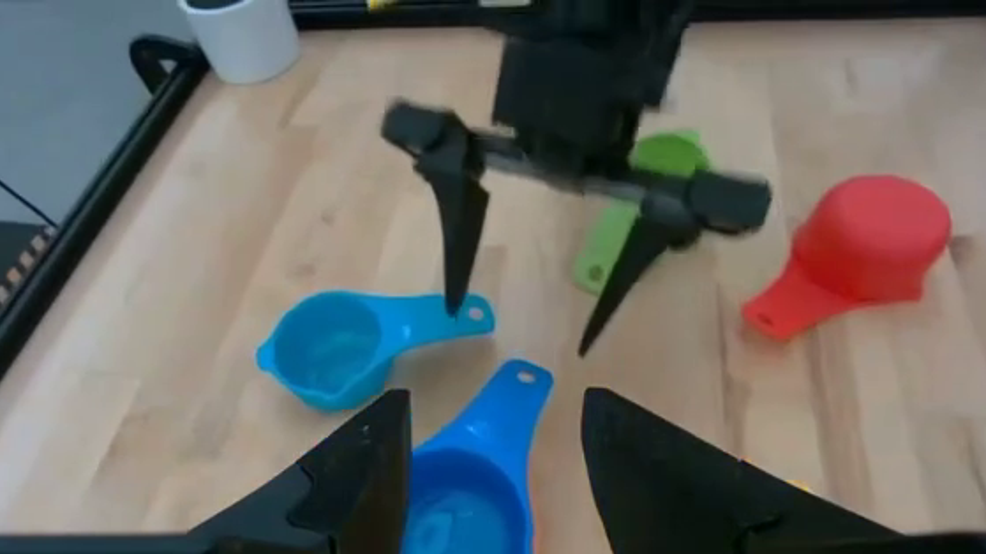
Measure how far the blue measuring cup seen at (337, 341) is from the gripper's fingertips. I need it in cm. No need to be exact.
About 28 cm from the blue measuring cup seen at (337, 341).
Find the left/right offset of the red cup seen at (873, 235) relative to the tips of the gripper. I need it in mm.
My estimate is 239 mm right.
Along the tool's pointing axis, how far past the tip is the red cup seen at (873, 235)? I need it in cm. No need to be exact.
About 23 cm, forward only.
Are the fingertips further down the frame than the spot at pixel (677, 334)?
Yes.
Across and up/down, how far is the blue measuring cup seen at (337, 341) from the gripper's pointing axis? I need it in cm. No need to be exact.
To center the blue measuring cup seen at (337, 341) on the tool axis, the gripper moves 8 cm left and 8 cm down.
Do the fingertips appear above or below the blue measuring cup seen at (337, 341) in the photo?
The fingertips appear below the blue measuring cup seen at (337, 341) in the photo.
